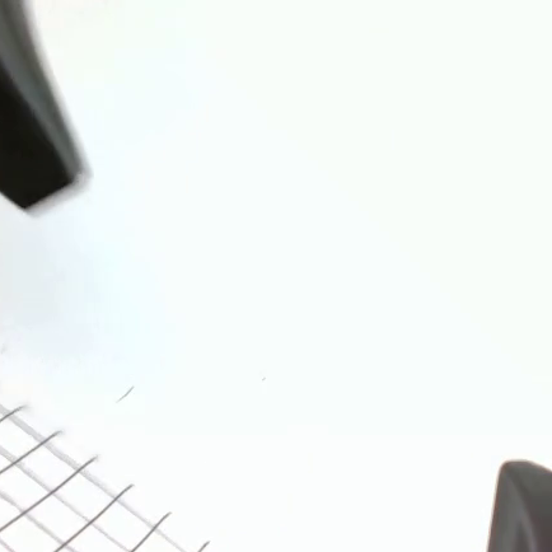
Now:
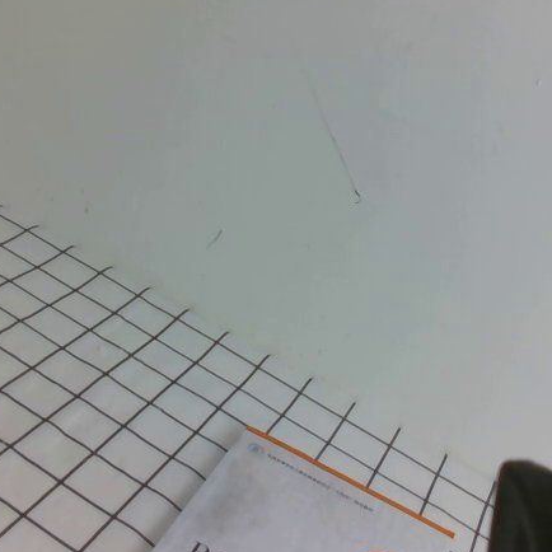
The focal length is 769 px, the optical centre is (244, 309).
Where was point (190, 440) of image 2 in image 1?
out of view
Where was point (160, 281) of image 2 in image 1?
[65, 431]
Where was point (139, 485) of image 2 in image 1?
out of view
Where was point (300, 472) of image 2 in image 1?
out of view
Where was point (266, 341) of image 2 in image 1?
[163, 501]
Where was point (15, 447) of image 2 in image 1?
out of view
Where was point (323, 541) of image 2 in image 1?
out of view
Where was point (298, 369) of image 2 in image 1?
[192, 532]
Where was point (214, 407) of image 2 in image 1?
out of view
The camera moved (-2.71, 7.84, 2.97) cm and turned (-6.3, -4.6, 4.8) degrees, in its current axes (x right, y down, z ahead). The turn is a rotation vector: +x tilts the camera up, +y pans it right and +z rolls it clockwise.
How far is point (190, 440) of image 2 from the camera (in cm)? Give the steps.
Same point in image 1: out of view, so can't triangulate
Depth ≈ 64.1 cm
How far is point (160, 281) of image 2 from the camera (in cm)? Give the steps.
Same point in image 1: (65, 431)
Lens distortion: small
Without the rotation = (65, 431) rotated by (6.3, 4.6, -4.8) degrees = (138, 356)
Parallax in y = 356 - 281 = 75 px
Pixels from centre = 356 - 309 = 47 px
Depth = (focal length * move down - pixels from centre * move ahead) / parallax = (769 * 7.84 - 47 * 2.97) / 75 = (6028.96 - 139.59) / 75 = 5889.37 / 75 = 78.5 cm
